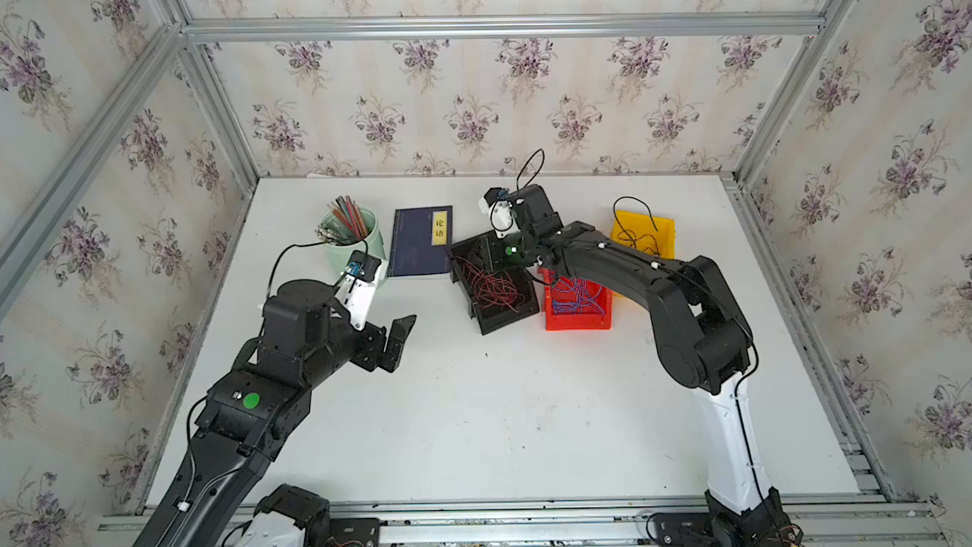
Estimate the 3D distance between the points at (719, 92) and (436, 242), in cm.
69.0
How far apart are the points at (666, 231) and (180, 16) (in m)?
0.999
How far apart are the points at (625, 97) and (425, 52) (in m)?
0.441
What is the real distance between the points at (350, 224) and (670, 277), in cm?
59.9
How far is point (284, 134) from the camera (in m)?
1.189
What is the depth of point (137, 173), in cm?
87.5
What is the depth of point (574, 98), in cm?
112.9
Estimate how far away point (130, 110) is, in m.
0.793
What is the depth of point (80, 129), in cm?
74.5
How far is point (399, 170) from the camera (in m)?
1.252
